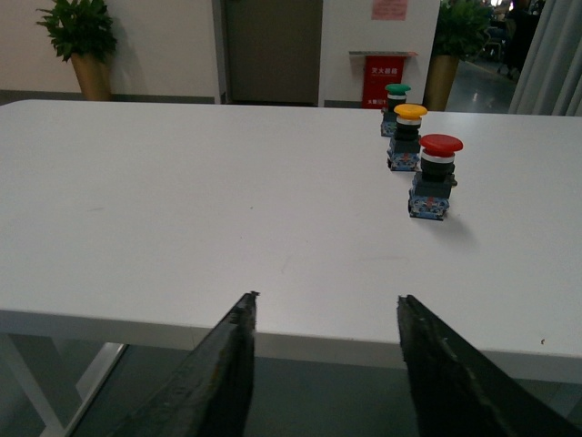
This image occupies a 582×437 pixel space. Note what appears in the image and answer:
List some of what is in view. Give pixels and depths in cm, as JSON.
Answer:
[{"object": "yellow button", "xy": [407, 137], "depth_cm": 44.9}, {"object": "white table", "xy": [182, 210], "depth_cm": 37.7}, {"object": "green-capped button", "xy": [397, 89], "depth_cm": 55.0}, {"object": "red-capped button", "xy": [434, 176], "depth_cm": 34.0}]

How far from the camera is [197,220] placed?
360mm

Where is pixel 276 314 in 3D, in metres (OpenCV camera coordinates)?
(-0.010, 0.064, 0.252)

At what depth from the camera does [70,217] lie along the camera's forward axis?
1.201ft

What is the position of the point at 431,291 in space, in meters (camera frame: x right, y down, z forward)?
(0.106, 0.052, 0.273)

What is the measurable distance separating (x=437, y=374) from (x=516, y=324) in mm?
213

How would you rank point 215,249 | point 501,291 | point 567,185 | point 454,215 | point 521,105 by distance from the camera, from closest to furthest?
point 501,291 < point 215,249 < point 454,215 < point 567,185 < point 521,105

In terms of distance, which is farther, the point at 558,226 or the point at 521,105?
the point at 521,105

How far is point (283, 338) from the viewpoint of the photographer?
23.9 cm

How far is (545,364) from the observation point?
0.23 meters

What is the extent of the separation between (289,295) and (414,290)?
3.73 inches

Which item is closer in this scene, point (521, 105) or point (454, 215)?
point (454, 215)

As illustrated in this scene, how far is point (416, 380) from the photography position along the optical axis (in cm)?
8.6

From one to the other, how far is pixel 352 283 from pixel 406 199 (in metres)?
0.16

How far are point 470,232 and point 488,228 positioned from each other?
2.4cm

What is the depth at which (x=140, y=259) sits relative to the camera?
30.7 centimetres

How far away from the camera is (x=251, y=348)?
9.1 cm

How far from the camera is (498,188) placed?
1.389ft
